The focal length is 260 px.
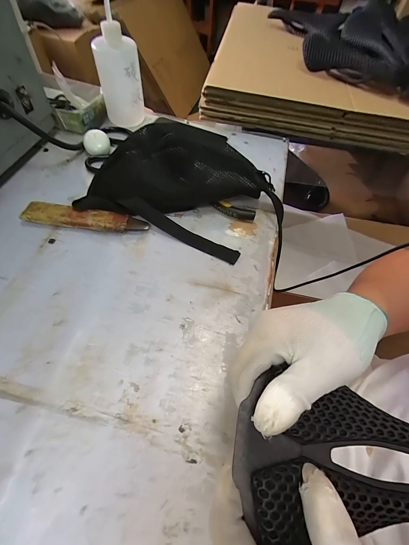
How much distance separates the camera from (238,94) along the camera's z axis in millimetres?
539

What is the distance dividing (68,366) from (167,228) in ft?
0.74

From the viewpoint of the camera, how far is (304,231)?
2.952ft

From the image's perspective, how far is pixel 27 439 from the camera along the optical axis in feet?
0.83

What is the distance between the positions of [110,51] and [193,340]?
1.705 ft

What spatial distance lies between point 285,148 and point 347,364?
49.4 cm

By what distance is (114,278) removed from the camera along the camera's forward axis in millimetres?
359

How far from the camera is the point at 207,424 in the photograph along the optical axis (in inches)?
10.65

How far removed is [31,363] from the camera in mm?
292

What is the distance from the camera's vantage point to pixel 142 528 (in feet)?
0.74

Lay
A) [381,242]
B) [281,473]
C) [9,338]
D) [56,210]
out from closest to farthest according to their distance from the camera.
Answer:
[281,473], [9,338], [56,210], [381,242]

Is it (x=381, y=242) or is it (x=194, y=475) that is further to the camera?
(x=381, y=242)

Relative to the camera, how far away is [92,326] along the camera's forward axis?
0.32 metres

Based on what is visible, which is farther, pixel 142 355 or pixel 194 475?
pixel 142 355

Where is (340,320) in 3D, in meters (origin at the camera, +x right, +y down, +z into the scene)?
(0.103, 0.036, 0.199)

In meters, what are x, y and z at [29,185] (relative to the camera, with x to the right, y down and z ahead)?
(-0.304, -0.150, 0.454)

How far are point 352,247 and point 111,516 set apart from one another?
91.8cm

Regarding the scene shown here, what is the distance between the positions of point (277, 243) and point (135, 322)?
0.24 m

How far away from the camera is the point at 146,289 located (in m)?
0.35

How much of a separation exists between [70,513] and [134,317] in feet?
0.61

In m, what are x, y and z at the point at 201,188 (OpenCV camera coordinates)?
(-0.005, -0.138, 0.433)

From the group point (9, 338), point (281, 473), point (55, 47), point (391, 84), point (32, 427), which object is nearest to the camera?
point (281, 473)

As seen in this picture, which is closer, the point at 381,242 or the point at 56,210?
the point at 56,210
